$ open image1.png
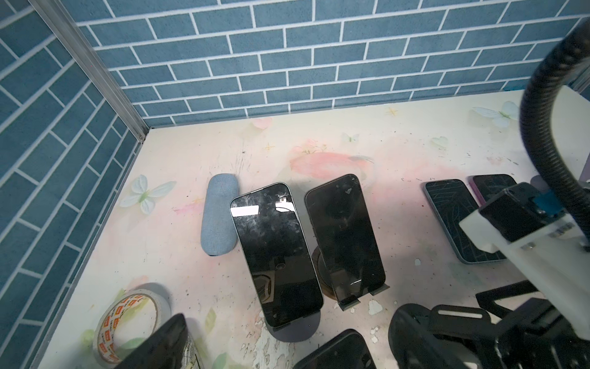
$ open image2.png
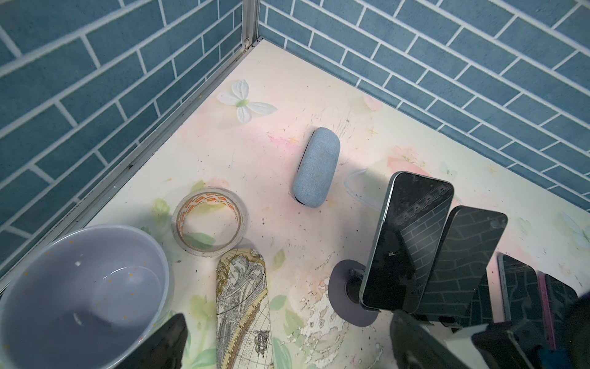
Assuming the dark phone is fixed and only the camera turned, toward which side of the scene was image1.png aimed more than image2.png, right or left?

right

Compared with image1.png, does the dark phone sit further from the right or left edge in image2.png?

left

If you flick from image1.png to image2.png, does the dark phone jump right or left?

right

